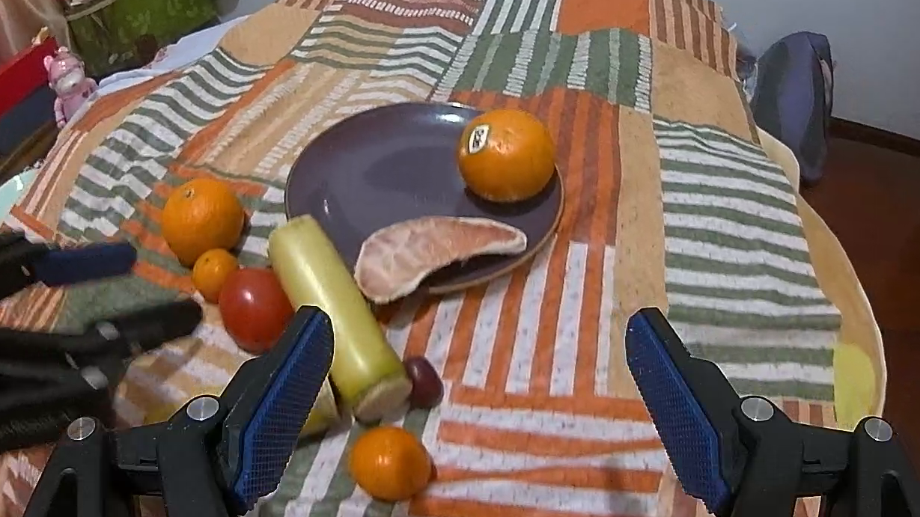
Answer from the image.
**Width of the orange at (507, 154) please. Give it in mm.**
66 mm

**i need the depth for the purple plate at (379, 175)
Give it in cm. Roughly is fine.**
35 cm

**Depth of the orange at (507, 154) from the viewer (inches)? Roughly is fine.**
12 in

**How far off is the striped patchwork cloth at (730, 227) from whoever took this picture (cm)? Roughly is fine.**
30 cm

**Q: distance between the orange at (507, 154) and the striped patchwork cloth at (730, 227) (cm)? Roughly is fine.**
17 cm

